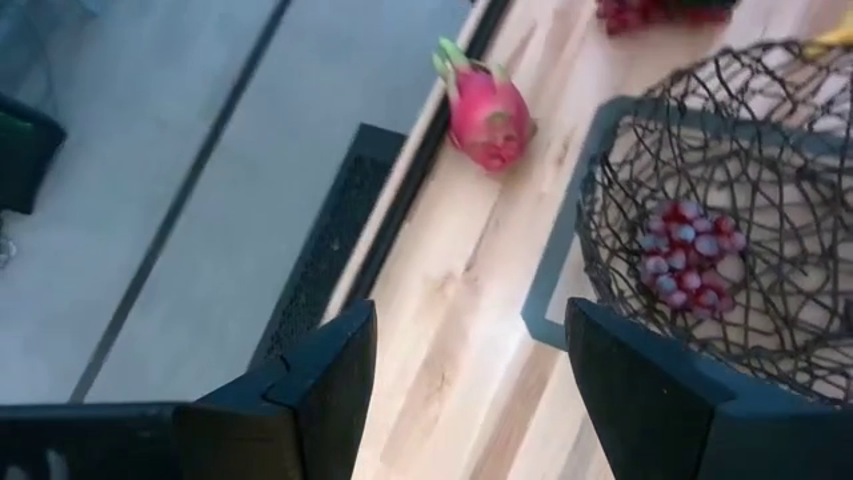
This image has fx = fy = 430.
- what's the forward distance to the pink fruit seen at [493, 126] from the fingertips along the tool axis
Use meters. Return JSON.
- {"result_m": 0.371}
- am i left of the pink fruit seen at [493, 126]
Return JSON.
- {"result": true}
